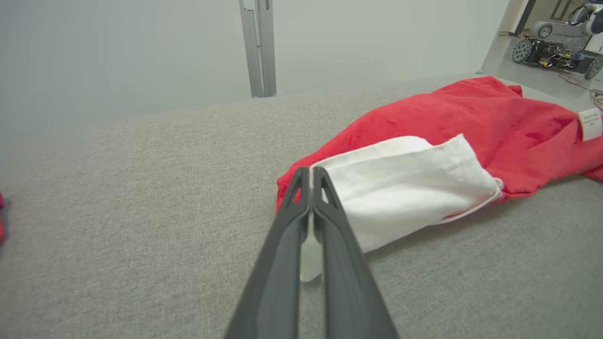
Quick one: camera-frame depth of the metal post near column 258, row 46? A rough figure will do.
It's roughly 25 inches from the lens.
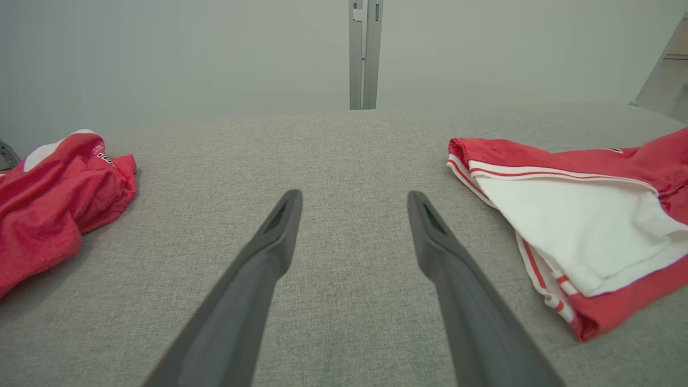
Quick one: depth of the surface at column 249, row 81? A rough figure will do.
It's roughly 27 inches from the lens.
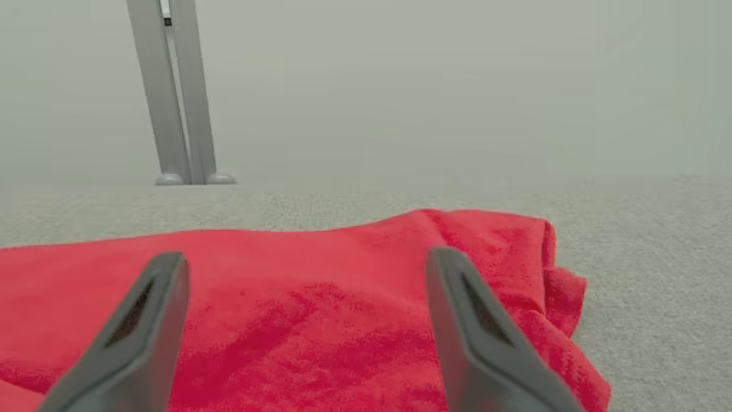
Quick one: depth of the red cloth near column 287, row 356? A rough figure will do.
It's roughly 9 inches from the lens.
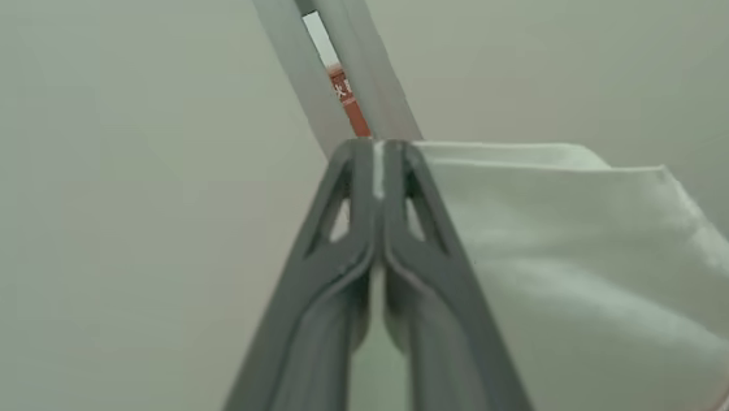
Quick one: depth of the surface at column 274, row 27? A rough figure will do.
It's roughly 19 inches from the lens.
